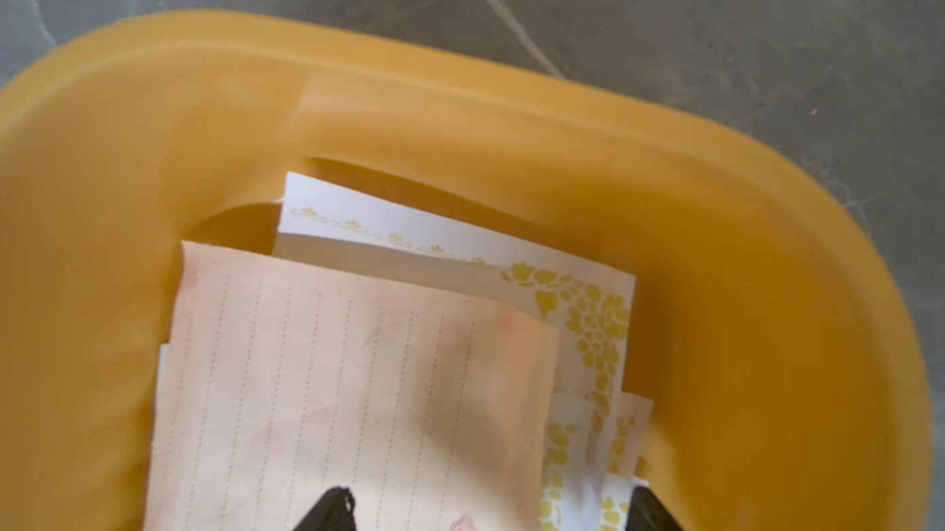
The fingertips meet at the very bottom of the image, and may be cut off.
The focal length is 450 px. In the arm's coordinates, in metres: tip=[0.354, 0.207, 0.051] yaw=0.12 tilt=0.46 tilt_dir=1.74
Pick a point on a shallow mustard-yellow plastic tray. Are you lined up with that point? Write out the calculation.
Shallow mustard-yellow plastic tray: at (139, 143)
Spot straight below the gripper: (485, 459)
Gap right in the image ≈ -0.069 m
Gap up in the image ≈ 0.072 m
Image right, in the arm's axes = (cos(yaw), sin(yaw)) = (cos(0.12), sin(0.12)) = (0.993, 0.120)
Image up, in the arm's axes = (-sin(yaw), cos(yaw)) = (-0.120, 0.993)
Move = gap right × image right + gap up × image up = -0.069 × (0.993, 0.120) + 0.072 × (-0.120, 0.993) = (-0.077, 0.063) m
Goal = tip + move = (0.354, 0.207) + (-0.077, 0.063) = (0.277, 0.270) m
Distance to move = √((-0.077)² + 0.063²) = 0.099 m
Lined up (within 0.02 m)? 0.099 ≥ 0.02, so no
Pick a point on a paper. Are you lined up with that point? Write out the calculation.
Paper: at (332, 379)
Spot straight below the gripper: (485, 459)
Gap right in the image ≈ -0.040 m
Gap up in the image ≈ 0.021 m
Image right, in the arm's axes = (cos(yaw), sin(yaw)) = (cos(0.12), sin(0.12)) = (0.993, 0.120)
Image up, in the arm's axes = (-sin(yaw), cos(yaw)) = (-0.120, 0.993)
Move = gap right × image right + gap up × image up = -0.040 × (0.993, 0.120) + 0.021 × (-0.120, 0.993) = (-0.042, 0.016) m
Goal = tip + move = (0.354, 0.207) + (-0.042, 0.016) = (0.312, 0.223) m
Distance to move = √((-0.042)² + 0.016²) = 0.045 m
Lined up (within 0.02 m)? 0.045 ≥ 0.02, so no
